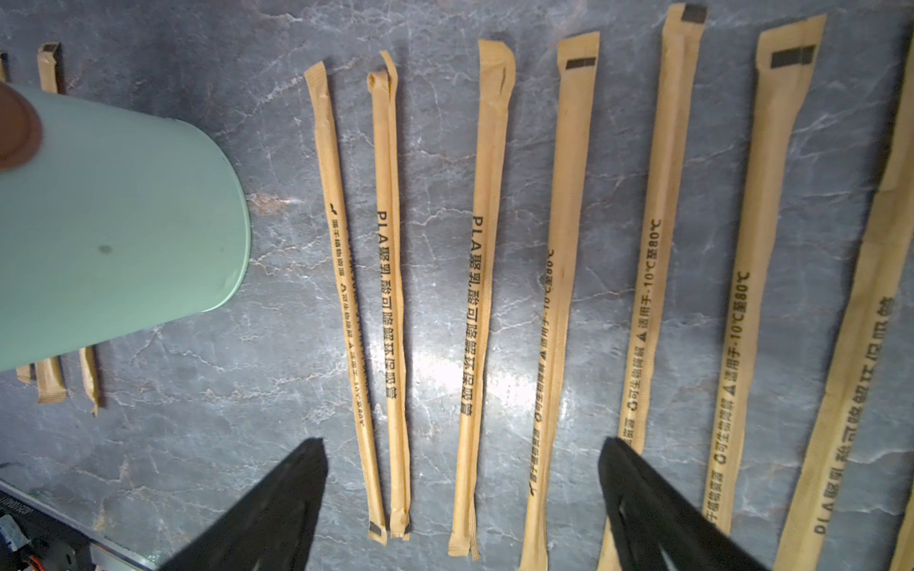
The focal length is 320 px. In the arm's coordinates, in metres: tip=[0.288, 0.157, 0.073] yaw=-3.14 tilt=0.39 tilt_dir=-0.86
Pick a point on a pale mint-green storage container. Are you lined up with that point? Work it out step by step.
Pale mint-green storage container: at (125, 224)
Spot straight below the gripper: (494, 369)
Offset right in the image: about -0.140 m
Offset up in the image: about 0.062 m
Image right, in the arm's axes = (cos(yaw), sin(yaw)) = (cos(-3.14), sin(-3.14)) = (-1.000, -0.002)
Image up, in the arm's axes = (-sin(yaw), cos(yaw)) = (0.002, -1.000)
Move = offset right * image right + offset up * image up = -0.140 * (-1.000, -0.002) + 0.062 * (0.002, -1.000) = (0.140, -0.062) m
Target = tip + move = (0.288, 0.157) + (0.140, -0.062) = (0.428, 0.095) m
Distance to move = sqrt(0.140^2 + (-0.062)^2) = 0.153 m
Lined up (within 0.02 m)? 0.153 >= 0.02, so no
